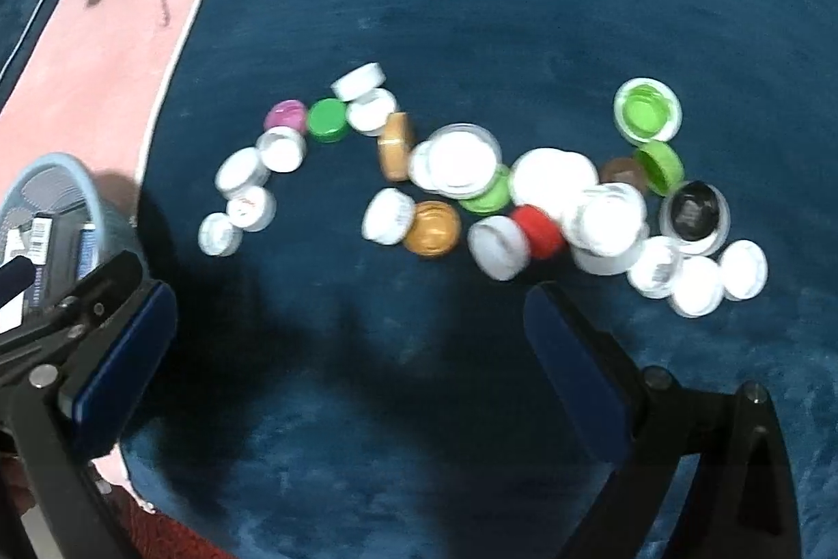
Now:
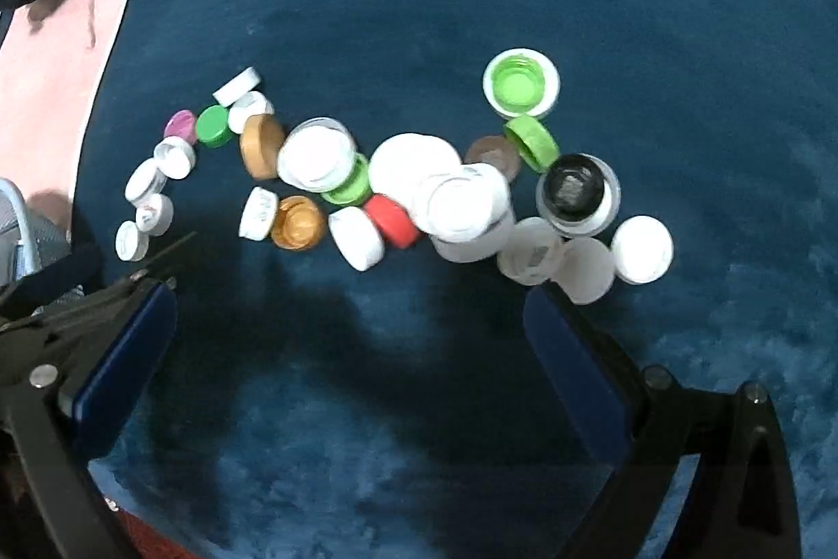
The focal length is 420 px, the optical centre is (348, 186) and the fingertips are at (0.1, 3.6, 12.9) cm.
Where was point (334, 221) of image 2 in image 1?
[477, 229]
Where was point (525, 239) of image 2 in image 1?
[653, 256]
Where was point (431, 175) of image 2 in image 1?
[585, 191]
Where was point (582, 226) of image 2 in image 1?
[699, 246]
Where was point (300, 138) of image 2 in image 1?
[444, 142]
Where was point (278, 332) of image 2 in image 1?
[406, 341]
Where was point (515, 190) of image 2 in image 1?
[643, 210]
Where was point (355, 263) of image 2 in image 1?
[494, 273]
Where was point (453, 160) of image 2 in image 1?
[593, 177]
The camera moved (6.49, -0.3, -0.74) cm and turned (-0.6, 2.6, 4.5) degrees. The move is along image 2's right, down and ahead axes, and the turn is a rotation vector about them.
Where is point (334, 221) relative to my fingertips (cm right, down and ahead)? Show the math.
Match in image 1: (477, 229)
Lens distortion: small
With the camera's turn undone = (477, 229) rotated by (0.6, -2.6, -4.5) degrees = (459, 215)
Parallax in x = 459 - 334 = 125 px
Pixels from centre = 459 - 348 = 111 px
Depth = (focal length * move right - pixels from centre * move ahead) / parallax = (420 * 6.49 - 111 * (-0.74)) / 125 = (2725.8 - (-82.14)) / 125 = 2807.94 / 125 = 22.5 cm
Right of the camera = (x - centre x) * depth / focal length = (334 - 348) * 22.5 / 420 = -0.8 cm
Down from the camera = (y - centre y) * depth / focal length = (221 - 186) * 22.5 / 420 = 1.9 cm
Offset = (right, down, depth) - fingertips = (-0.8, 1.9, 22.5) - (0.1, 3.6, 12.9) = (-0.9, -1.7, 9.6) cm
Between the fingers? no
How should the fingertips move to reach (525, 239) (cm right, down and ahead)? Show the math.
Match in image 1: (653, 256)
Lens distortion: too large to triangulate
Depth ~ 18.2 cm
Right of the camera ~ 8.2 cm
Down from the camera ~ 2.5 cm
Offset = (right, down, depth) - fingertips = (8.2, 2.5, 18.2) - (0.1, 3.6, 12.9) = (8.1, -1.1, 5.3) cm
Between the fingers? no
